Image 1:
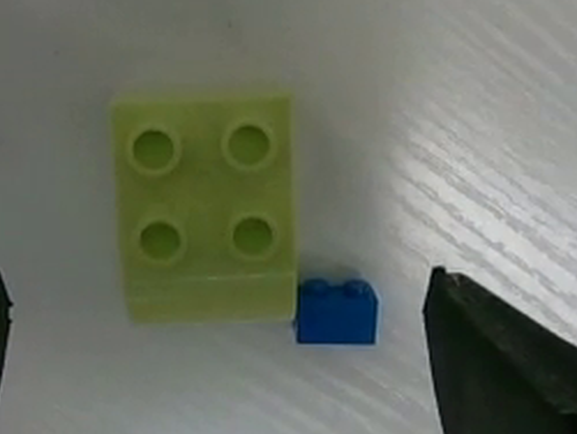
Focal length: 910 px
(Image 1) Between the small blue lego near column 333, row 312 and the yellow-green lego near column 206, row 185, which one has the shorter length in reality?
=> the small blue lego
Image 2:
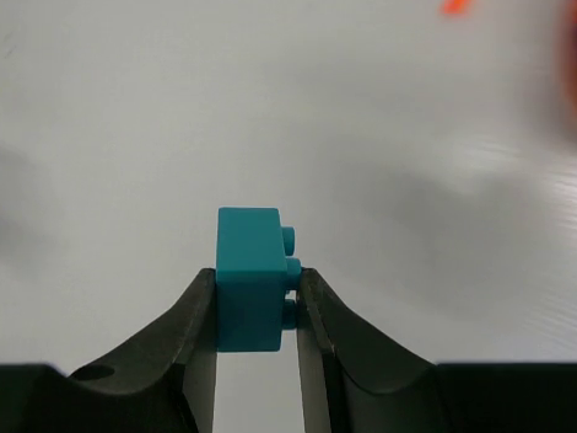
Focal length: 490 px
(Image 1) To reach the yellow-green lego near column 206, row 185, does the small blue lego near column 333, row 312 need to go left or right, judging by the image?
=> left
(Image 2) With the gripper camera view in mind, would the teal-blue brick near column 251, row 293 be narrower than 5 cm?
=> yep
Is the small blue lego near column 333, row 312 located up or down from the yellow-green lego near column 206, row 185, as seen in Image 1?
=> down
